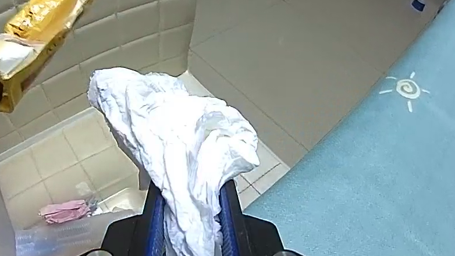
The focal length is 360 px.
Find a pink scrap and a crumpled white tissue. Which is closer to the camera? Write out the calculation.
Pink scrap: at (62, 212), depth: about 42.7 cm
Crumpled white tissue: at (178, 137), depth: about 11.5 cm
Compare the depths: 11.5 < 42.7
Answer: crumpled white tissue
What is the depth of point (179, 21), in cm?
53.7
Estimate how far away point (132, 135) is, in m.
0.116
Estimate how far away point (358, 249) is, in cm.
17.3
